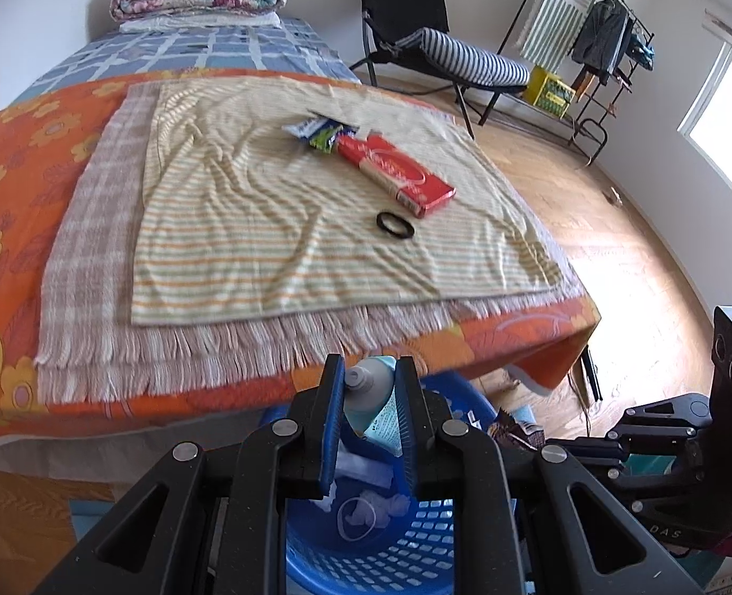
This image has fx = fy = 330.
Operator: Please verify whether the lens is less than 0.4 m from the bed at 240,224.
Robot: yes
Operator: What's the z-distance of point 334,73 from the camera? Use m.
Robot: 0.670 m, roughly.
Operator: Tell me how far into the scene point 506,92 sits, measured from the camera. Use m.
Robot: It's 1.047 m away.
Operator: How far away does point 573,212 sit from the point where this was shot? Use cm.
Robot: Approximately 137.4 cm.
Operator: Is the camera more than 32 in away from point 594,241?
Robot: yes
